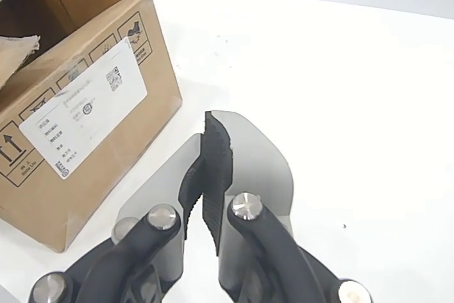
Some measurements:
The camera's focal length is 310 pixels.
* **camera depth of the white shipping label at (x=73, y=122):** 27.2 centimetres
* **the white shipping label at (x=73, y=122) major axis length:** 12.4 centimetres
